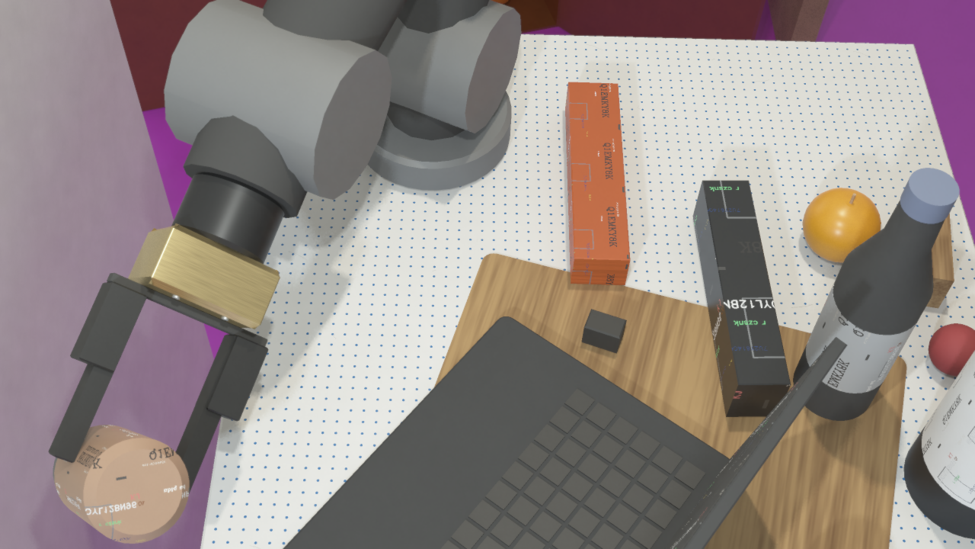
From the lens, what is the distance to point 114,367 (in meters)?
0.724

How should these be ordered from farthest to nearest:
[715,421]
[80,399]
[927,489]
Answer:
[715,421], [927,489], [80,399]

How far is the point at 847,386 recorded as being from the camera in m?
0.842

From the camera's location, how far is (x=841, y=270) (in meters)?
0.793

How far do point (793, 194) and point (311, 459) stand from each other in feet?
1.526

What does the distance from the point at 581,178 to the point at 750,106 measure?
0.677 ft

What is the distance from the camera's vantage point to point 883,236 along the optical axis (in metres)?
0.751

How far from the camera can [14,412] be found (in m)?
0.893

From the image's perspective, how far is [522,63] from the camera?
1098 mm

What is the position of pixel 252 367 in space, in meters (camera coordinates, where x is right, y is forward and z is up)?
(-0.152, 0.768, -0.060)

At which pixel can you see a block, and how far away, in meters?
[603,331], 0.894 meters

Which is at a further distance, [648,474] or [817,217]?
[817,217]

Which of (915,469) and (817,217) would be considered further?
(817,217)

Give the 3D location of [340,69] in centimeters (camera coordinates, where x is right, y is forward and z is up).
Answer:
(-9.2, 74.2, 12.8)

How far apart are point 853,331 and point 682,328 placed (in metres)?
0.160

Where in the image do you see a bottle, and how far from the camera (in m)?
(879, 298), 0.765 m

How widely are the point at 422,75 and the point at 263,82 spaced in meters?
0.197

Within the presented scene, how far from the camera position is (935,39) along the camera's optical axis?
2269mm

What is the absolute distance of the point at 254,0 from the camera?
197.6 centimetres
